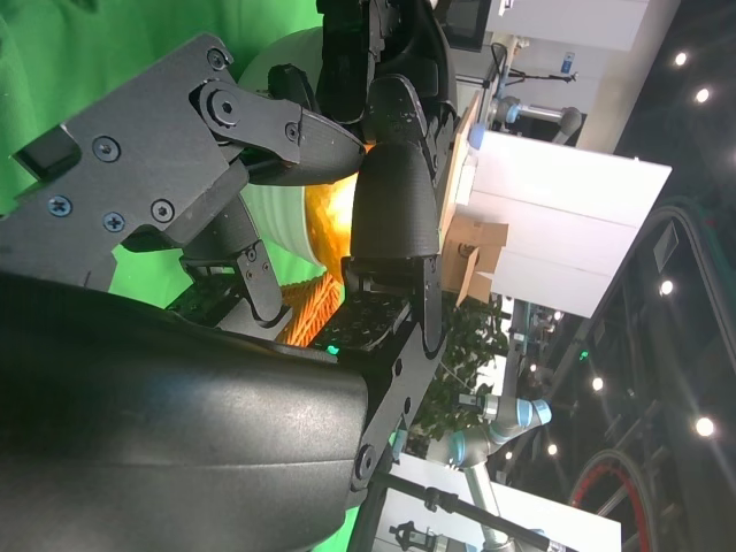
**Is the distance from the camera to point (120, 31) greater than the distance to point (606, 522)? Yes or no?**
no

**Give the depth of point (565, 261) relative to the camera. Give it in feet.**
8.7 feet

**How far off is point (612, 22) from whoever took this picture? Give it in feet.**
11.5 feet

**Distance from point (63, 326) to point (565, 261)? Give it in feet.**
9.4 feet

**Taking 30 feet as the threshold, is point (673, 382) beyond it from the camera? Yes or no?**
no

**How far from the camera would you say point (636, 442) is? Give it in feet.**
13.6 feet

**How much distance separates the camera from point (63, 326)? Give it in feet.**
0.2 feet

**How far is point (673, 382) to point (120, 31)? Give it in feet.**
15.1 feet

